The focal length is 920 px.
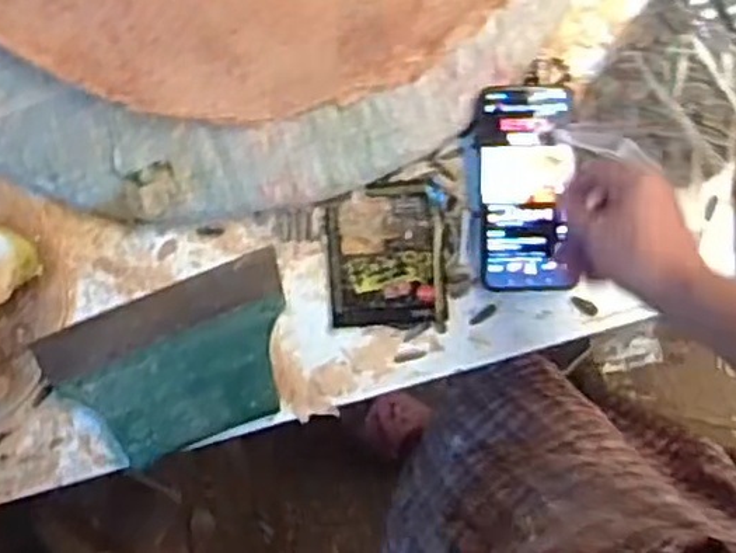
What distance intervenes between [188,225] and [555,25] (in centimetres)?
34.0

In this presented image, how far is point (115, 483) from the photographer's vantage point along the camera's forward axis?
1.096 metres

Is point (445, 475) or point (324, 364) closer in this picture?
point (324, 364)

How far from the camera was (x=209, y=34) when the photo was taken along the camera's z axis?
73.3cm

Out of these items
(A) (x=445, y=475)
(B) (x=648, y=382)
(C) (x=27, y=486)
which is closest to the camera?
(C) (x=27, y=486)

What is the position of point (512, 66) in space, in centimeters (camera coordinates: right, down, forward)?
(11.5, -16.7, 74.0)

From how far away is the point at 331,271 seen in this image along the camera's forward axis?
73.6 centimetres

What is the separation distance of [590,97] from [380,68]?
16.9 cm

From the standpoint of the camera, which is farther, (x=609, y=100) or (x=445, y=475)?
(x=445, y=475)

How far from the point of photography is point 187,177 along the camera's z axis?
724 millimetres

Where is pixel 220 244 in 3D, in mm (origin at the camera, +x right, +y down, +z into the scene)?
(-118, -25, 738)

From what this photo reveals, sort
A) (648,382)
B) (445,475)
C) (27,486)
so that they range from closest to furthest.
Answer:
(27,486)
(445,475)
(648,382)

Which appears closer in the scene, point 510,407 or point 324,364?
point 324,364

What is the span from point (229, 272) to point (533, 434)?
1.013ft

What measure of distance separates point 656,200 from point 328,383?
0.945ft

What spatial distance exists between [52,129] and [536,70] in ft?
1.277

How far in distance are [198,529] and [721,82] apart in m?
0.784

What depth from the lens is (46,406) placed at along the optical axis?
2.335ft

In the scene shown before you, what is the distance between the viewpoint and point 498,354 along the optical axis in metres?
0.747

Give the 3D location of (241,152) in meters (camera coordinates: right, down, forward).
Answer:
(-0.100, -0.098, 0.725)

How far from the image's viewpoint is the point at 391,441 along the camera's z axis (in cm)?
134.0

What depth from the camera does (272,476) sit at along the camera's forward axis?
1.360 metres

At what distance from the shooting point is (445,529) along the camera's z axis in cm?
78.2
